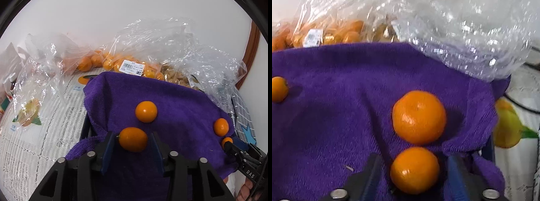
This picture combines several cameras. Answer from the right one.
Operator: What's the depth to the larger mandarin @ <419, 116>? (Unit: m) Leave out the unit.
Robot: 0.135
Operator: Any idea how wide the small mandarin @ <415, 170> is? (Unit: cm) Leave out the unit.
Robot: 3.3
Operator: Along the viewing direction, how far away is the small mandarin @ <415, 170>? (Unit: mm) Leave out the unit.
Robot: 113
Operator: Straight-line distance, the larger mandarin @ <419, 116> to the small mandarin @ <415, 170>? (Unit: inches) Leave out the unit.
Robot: 1.6
